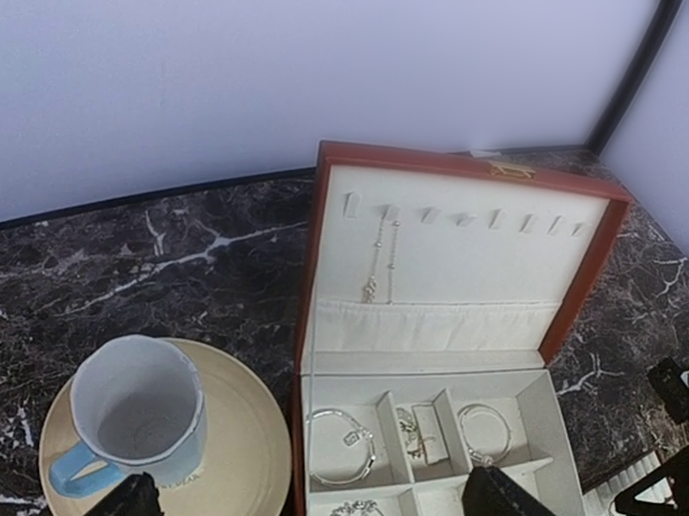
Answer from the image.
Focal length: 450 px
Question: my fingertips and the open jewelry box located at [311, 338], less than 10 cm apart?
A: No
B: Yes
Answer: A

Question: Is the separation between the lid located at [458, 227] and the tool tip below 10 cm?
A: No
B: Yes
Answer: A

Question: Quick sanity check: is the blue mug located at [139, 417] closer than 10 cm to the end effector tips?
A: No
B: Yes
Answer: A

